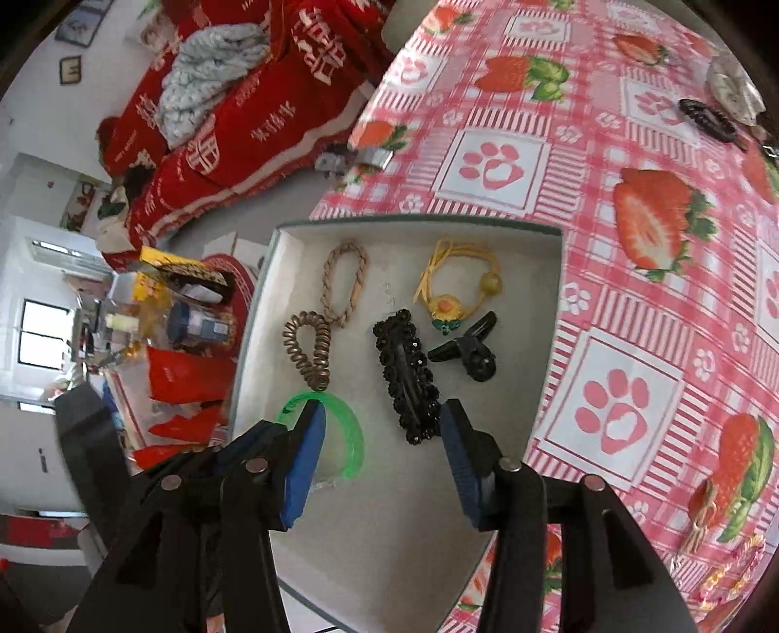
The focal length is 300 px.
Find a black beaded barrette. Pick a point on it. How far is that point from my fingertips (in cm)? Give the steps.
Where the fingertips would meet: pixel (383, 415), depth ≈ 12.9 cm
Black beaded barrette: pixel (412, 390), depth ≈ 17.1 cm
Ahead = object depth − fingertip depth = 17.1 − 12.9 = 4.2 cm
Right of the fingertips ≈ 1.7 cm
Down from the fingertips ≈ -0.3 cm
Straight-line distance = √(ahead² + right² + down²) = √(4.2² + 1.7² + (-0.3)²) = 4.5 cm
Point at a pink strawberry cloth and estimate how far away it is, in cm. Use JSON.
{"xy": [528, 157], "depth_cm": 16.4}
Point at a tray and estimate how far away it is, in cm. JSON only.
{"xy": [382, 550], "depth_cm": 16.9}
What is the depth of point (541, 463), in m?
0.138
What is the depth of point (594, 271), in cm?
13.8
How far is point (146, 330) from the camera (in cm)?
57.3
